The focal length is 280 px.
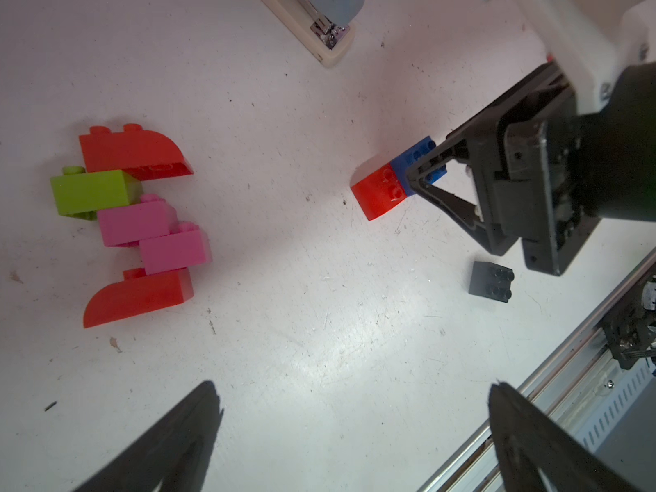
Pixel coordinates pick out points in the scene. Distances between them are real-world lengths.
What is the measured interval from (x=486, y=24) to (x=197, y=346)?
388mm

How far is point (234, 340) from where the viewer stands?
20.5cm

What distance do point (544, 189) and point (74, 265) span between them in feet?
0.840

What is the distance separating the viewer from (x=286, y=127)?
0.217m

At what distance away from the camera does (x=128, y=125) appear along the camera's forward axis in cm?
16.6

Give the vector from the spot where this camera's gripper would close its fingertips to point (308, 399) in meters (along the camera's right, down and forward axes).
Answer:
(-0.022, 0.063, 0.123)

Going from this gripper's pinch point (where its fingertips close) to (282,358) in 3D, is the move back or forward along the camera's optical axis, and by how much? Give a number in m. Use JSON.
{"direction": "forward", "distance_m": 0.118}

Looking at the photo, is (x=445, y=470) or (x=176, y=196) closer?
(x=176, y=196)

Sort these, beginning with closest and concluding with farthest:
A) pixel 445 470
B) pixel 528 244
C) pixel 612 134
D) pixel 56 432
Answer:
pixel 612 134 < pixel 528 244 < pixel 56 432 < pixel 445 470

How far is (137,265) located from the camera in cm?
19.1

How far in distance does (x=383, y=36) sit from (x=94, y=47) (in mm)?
213

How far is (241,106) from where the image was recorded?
0.209m

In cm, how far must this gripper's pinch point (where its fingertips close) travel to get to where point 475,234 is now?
11.3

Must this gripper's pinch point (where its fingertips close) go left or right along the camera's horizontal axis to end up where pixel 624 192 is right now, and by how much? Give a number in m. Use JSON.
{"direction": "right", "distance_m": 0.108}

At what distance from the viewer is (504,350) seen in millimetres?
274

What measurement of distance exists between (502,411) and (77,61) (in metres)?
0.282

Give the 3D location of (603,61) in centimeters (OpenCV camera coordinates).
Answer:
(9.8, -6.1, 8.9)

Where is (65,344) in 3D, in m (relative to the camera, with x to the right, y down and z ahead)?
(-0.158, 0.056, 0.181)

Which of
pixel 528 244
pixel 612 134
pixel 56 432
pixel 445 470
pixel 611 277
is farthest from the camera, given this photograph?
pixel 611 277

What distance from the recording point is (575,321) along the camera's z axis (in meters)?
0.305

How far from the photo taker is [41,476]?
177 millimetres

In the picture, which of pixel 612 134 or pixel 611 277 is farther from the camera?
pixel 611 277

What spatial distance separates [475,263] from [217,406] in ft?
0.810

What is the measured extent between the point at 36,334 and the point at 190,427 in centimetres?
16.2

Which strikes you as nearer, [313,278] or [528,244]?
[528,244]

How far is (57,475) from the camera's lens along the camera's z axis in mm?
178

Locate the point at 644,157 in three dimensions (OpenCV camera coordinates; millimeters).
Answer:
(114, -30, 89)
